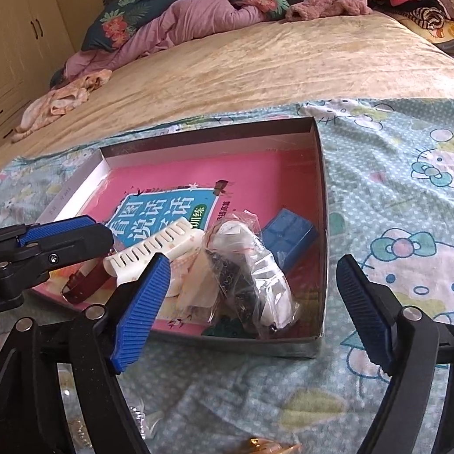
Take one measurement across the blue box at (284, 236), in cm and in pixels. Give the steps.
Physical size ≈ 3.1 cm
Edge pixels: (268, 223), (304, 253)
Apparent size = √((304 − 268)² + (253 − 223)²) = 47 px
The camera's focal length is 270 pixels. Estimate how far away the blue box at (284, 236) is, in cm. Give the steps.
Depth = focal length × physical size ÷ apparent size = 270 × 3.1 ÷ 47 = 17.8 cm
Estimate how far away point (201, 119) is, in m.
0.399
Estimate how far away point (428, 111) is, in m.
0.289
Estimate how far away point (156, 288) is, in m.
0.097
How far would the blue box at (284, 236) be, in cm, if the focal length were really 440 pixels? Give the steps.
Depth = focal length × physical size ÷ apparent size = 440 × 3.1 ÷ 47 = 29.0 cm
